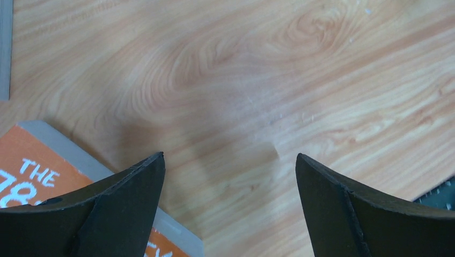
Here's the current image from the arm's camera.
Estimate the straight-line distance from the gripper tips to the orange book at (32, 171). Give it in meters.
Distance is 0.106 meters.
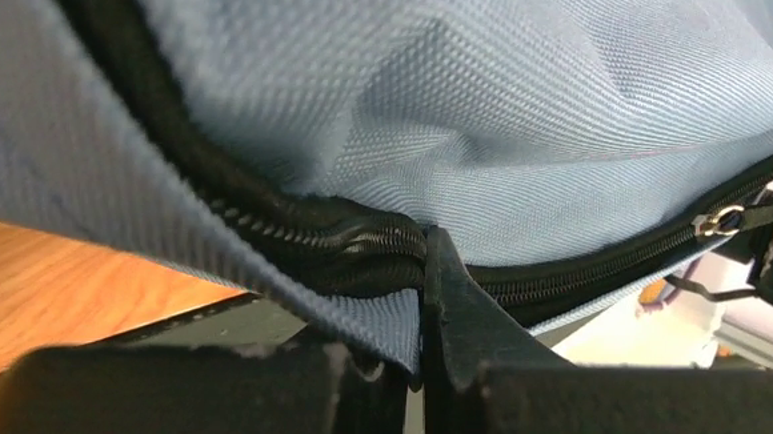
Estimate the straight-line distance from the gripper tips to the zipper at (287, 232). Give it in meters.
Distance is 0.068 meters.
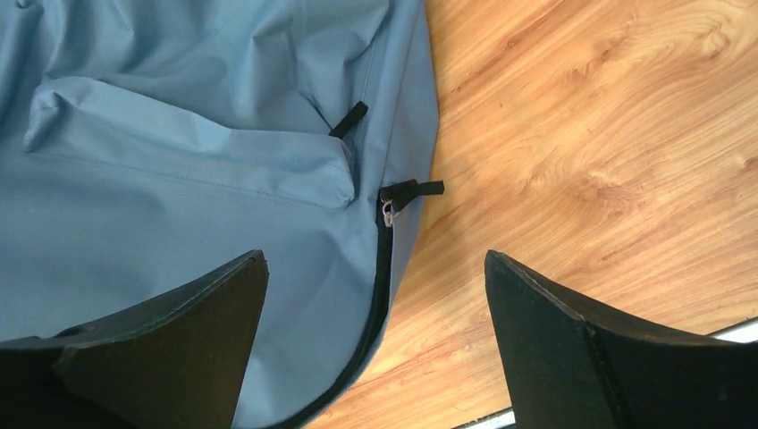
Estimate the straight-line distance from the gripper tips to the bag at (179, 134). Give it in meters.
Distance is 0.183 meters.
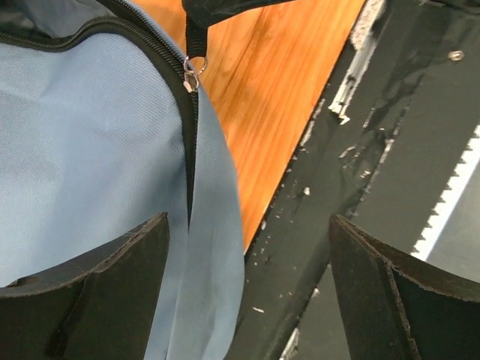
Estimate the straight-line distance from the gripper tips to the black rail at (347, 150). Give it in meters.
Distance is 0.134 meters.
